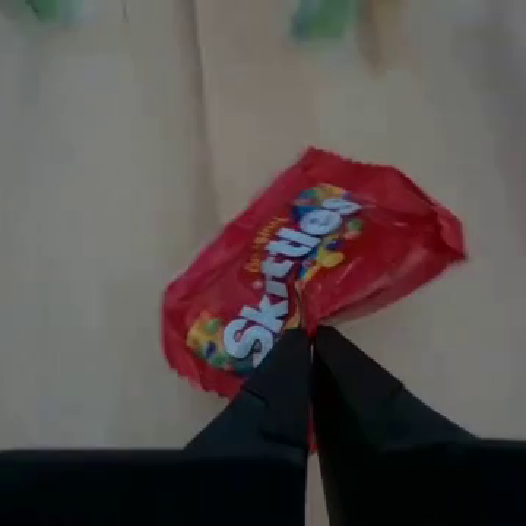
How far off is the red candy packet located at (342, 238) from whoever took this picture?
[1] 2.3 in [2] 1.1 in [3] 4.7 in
[3]
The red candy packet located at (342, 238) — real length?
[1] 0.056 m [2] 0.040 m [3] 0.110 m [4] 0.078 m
[4]
